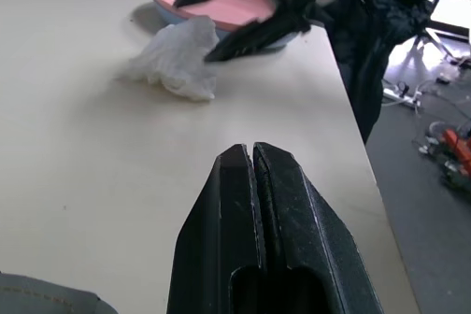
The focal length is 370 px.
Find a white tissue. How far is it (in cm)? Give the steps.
Pixel: (171, 61)
Endpoints: (167, 88), (189, 20)
Apparent size = sqrt((189 - 167)^2 + (88 - 20)^2) = 71 px
Real size: about 5.9 cm
Distance from the camera = focal length * real size / apparent size = 370 * 5.9 / 71 = 30.7 cm
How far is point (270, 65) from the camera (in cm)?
40.3
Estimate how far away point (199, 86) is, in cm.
30.7
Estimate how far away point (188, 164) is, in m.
0.241
